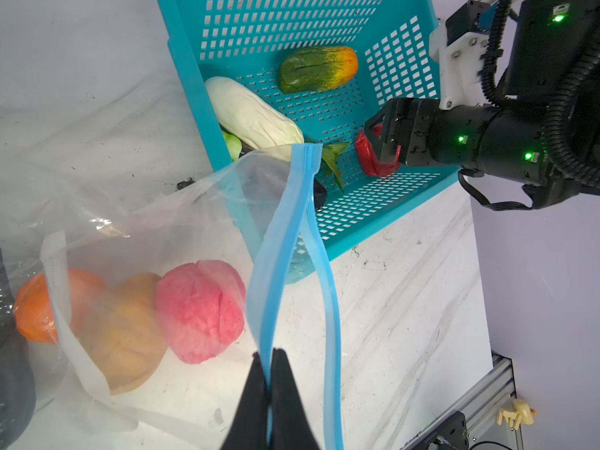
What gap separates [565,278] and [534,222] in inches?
4.31

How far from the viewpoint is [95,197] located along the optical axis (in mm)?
224

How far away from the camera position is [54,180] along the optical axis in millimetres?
207

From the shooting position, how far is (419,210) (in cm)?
49.5

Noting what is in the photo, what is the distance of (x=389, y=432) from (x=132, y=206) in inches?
19.41

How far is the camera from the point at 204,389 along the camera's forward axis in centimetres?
27.5

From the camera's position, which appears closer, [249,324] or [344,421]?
[249,324]

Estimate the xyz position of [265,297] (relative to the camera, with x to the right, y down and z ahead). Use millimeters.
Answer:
(-11, 21, 79)

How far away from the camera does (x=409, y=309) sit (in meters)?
0.47

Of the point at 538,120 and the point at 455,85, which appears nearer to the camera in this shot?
the point at 538,120

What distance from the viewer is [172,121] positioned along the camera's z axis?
0.864 feet

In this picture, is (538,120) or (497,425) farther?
(497,425)

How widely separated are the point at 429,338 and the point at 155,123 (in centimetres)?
54.5

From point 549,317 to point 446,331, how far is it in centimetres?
22.5

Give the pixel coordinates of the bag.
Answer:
(152,218)

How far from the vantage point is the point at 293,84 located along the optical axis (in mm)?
314

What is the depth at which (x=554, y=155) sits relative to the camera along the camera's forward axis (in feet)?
0.64

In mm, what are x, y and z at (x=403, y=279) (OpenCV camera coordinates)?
(175, 88, 463)
